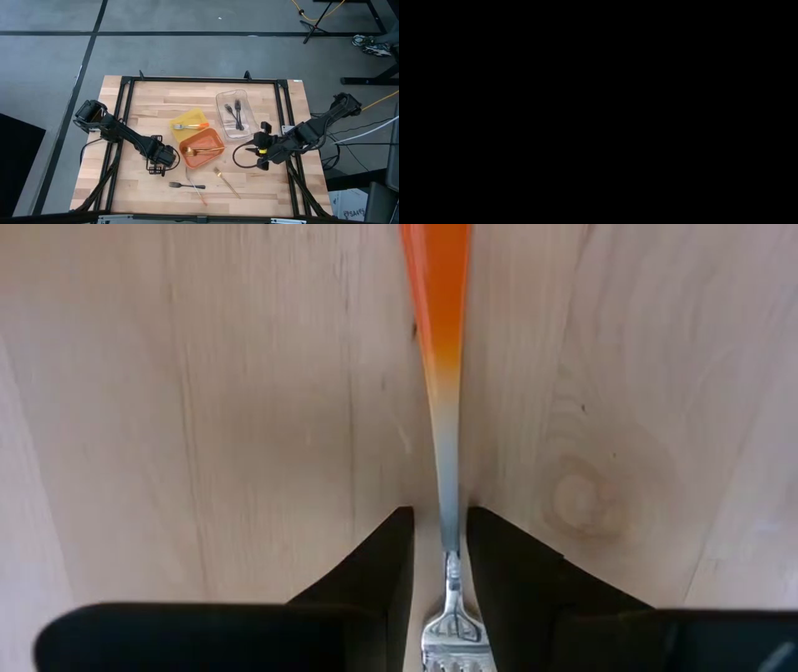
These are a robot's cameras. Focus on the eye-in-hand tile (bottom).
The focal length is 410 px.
Alignment to the orange-handled fork at pixel (445, 474), two components please: lateral and vertical. Measure in inches. Reply in plain English.
Answer:
Pointing the fingers straight at the orange-handled fork at pixel (445, 474) calls for a shift of 0.0 inches to the right and 0.6 inches up.
